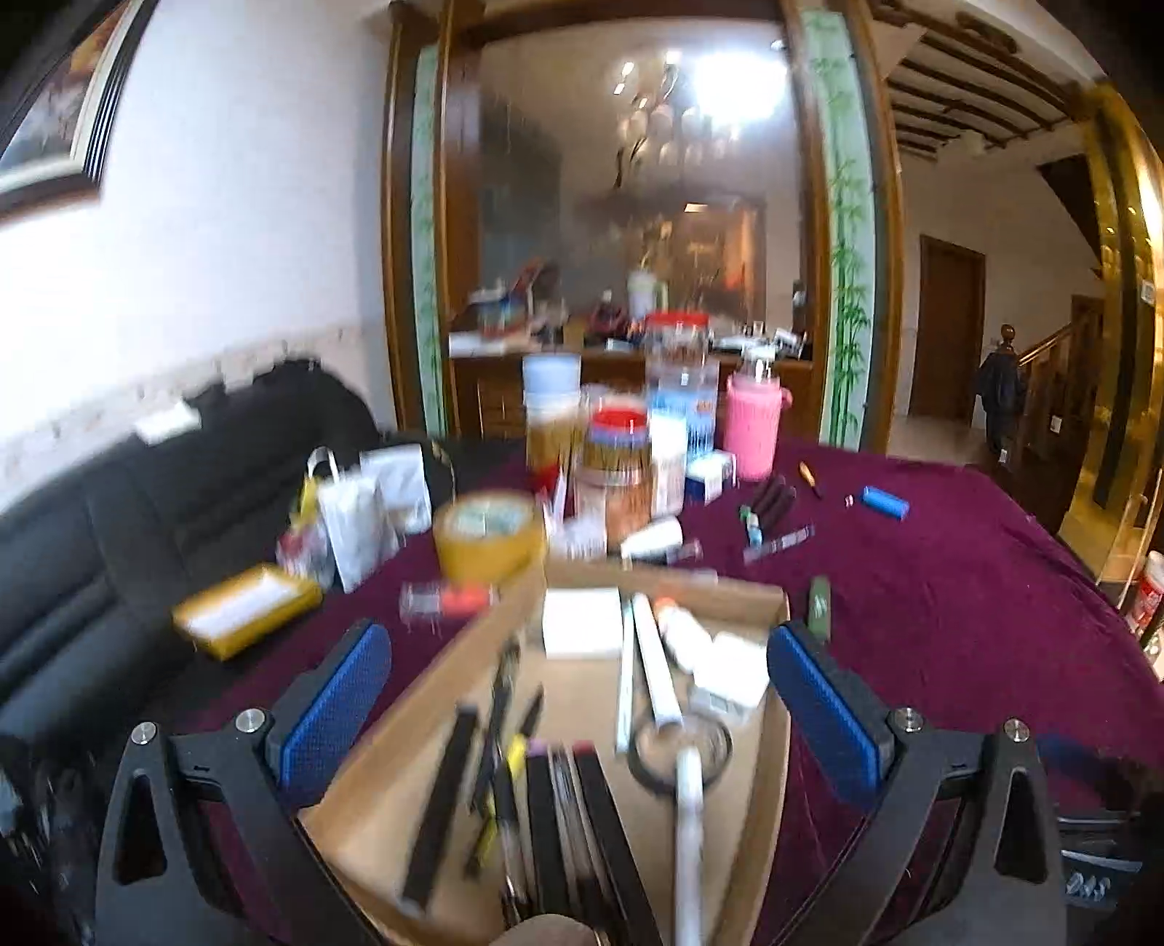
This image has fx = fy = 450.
What is the 3D position of the blue lighter relative to the camera, given as x, y, z in centimetres with axes x right, y up, z backward?
(40.9, -1.6, -50.2)
x, y, z in centimetres of the pink bottle relative to the camera (x right, y up, z backward)?
(23.6, 8.5, -57.3)
Assuming the axes x right, y up, z backward, what is the location of the white tube in centimetres relative to the camera?
(4.7, -11.0, -26.0)
